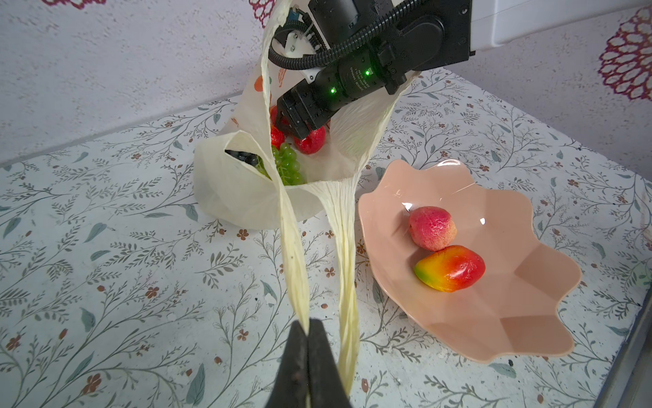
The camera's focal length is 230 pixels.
Prompt: I need the actual distance from the surface at (x=496, y=373) to the surface at (x=391, y=58), not the on-screen one. Report lengths in cm.
Response: 34 centimetres.

Prompt: How far from the camera would you say the surface at (x=391, y=58) is? Report lengths in cm.
Response: 23 centimetres.

Prompt: Distance between the surface at (x=512, y=353) and the surface at (x=522, y=312) please
Report lengths in cm.
Response: 6 centimetres.

Prompt: Please estimate how far the surface at (x=405, y=133) lies from the surface at (x=241, y=351). Report lengths in cm.
Response: 46 centimetres.

Prompt: I want to know how far the surface at (x=522, y=312) is from the camera. Report lengths in cm.
Response: 26 centimetres.

Prompt: How far does the camera sit from the surface at (x=405, y=133)? Report lengths in cm.
Response: 48 centimetres.

Prompt: In this picture, how far from the camera is the surface at (x=59, y=33)? Report lengths in cm.
Response: 34 centimetres.

